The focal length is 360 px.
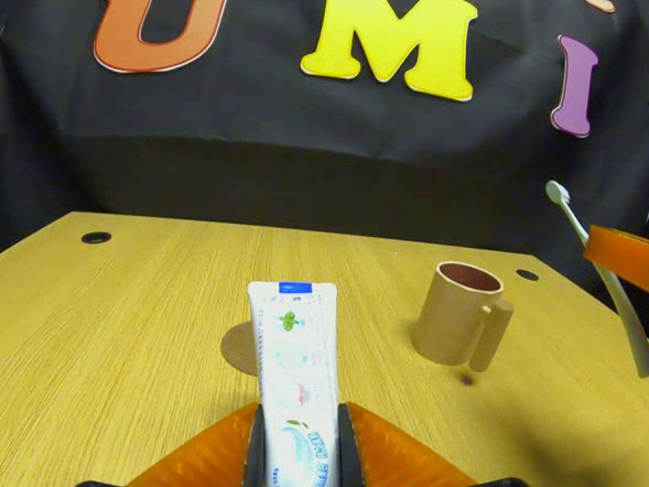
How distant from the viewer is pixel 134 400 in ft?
0.72

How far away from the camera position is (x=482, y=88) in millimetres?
627

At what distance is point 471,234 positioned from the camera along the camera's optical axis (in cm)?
72.8

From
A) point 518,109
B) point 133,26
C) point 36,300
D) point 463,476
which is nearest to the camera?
point 463,476

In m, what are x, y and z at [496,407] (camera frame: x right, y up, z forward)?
(0.165, -0.170, 0.270)

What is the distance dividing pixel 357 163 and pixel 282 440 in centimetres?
60.1

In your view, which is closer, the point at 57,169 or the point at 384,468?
the point at 384,468

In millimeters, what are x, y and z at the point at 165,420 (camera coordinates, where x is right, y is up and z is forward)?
(-117, -147, 211)

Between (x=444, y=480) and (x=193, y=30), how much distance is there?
2.494ft

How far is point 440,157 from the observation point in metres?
0.66

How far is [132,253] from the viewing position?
46.7cm

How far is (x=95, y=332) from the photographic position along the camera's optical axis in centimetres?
28.5

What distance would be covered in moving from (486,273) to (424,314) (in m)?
0.08

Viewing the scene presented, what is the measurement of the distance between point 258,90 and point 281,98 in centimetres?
4.6

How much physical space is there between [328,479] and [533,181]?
813 millimetres

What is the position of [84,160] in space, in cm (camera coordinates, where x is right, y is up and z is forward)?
(-46.2, 19.6, 55.5)

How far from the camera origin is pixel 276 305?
0.456ft

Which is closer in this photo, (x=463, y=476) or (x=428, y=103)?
(x=463, y=476)

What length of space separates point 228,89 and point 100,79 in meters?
0.26

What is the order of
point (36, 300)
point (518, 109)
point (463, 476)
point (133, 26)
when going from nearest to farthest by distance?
point (463, 476)
point (36, 300)
point (133, 26)
point (518, 109)

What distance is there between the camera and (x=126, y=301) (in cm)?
35.0

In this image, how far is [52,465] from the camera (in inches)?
5.31

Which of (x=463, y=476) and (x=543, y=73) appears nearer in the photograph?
(x=463, y=476)
